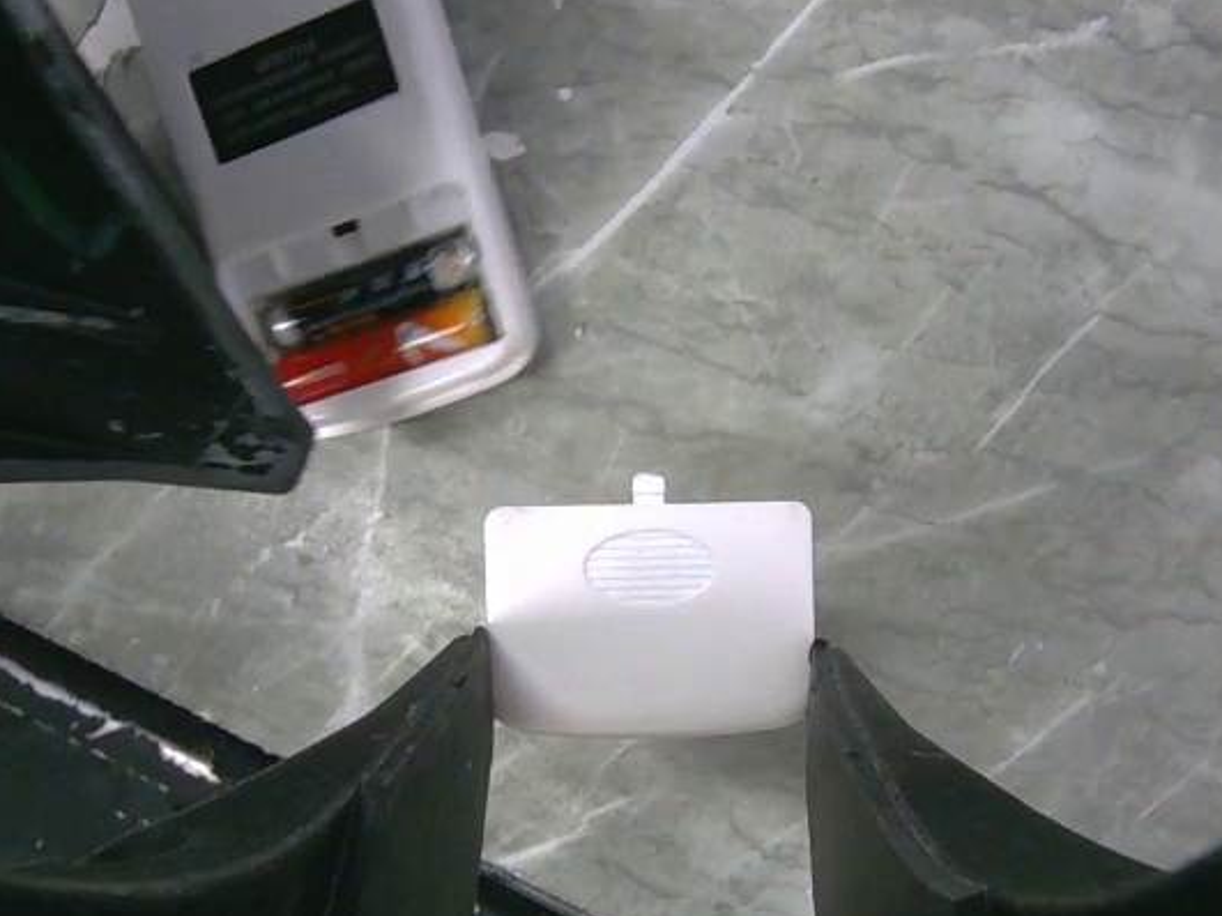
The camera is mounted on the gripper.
What's the grasp width for the small white battery cover at 650,599? Reply in plain English.
Answer: A grasp on the small white battery cover at 650,599 requires a jaw opening of about 49mm.
Any idea how far the small white battery cover at 650,599 is from the red-orange battery at 440,330? Reply in plain English.
Answer: The distance of the small white battery cover at 650,599 from the red-orange battery at 440,330 is about 69mm.
